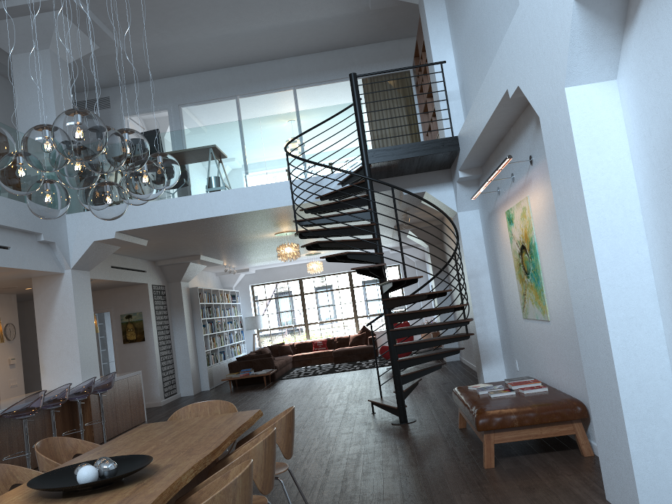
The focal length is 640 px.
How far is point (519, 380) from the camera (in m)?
6.524
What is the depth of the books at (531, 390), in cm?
590.1
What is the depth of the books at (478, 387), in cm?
653.3
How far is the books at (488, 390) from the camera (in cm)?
621.3
